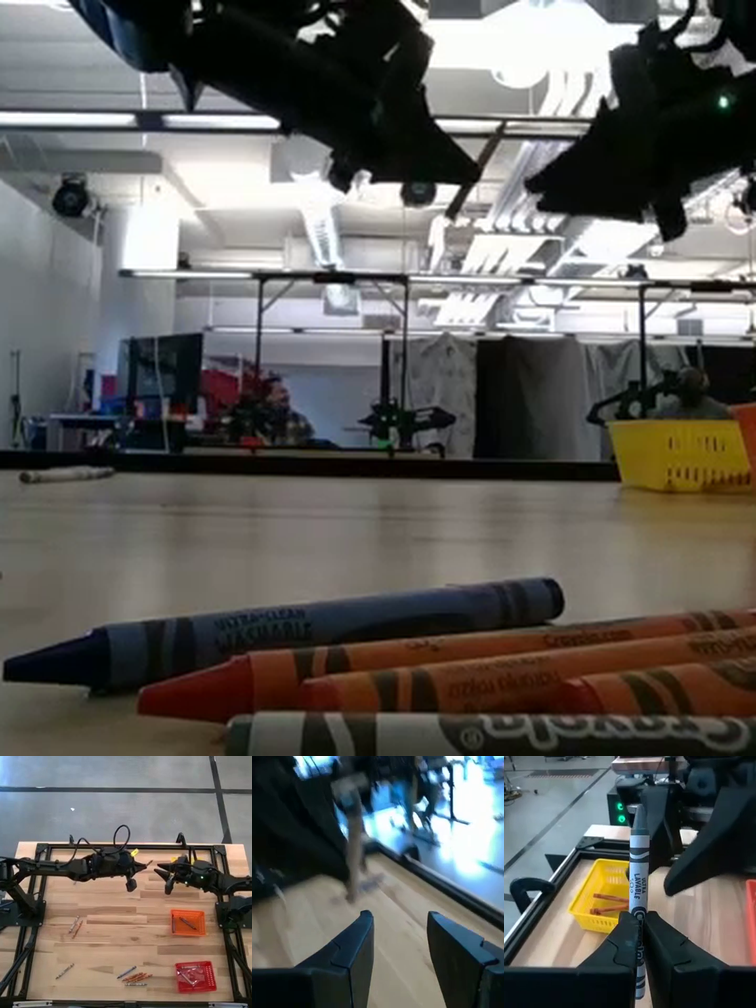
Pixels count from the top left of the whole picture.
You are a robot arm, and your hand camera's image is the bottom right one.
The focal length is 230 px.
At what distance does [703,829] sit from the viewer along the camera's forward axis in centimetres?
14.4

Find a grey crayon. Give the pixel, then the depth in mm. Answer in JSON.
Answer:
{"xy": [638, 882], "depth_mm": 99}

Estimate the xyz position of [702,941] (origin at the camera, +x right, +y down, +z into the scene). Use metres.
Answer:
(0.117, 0.096, 0.371)

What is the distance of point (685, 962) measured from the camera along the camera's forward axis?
61mm

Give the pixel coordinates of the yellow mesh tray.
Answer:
(577, 911)

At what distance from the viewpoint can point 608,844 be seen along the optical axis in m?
0.591

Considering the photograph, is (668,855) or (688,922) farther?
(688,922)

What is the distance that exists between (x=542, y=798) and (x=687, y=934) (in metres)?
3.599

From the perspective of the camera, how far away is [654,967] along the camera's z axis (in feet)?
0.253

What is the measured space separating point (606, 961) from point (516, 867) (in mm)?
2251

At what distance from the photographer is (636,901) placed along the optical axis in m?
0.100

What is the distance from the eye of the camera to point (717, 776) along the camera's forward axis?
0.547 ft

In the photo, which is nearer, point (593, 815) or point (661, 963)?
point (661, 963)

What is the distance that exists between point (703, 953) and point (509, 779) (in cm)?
517.2

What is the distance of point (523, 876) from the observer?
194.3 cm

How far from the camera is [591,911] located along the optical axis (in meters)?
0.411

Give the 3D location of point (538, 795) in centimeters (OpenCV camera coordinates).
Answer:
(-146.0, -137.8, 354.8)

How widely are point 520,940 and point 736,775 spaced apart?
0.376m
